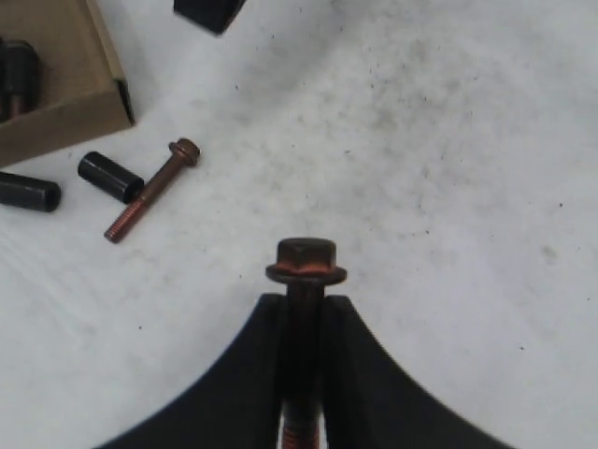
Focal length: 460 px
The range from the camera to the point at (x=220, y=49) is 34 centimetres.
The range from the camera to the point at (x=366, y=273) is 27 centimetres.
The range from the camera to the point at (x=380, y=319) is 25 centimetres.
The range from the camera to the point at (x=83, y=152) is 29 centimetres.
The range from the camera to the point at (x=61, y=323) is 24 centimetres.
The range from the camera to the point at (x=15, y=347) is 23 centimetres.
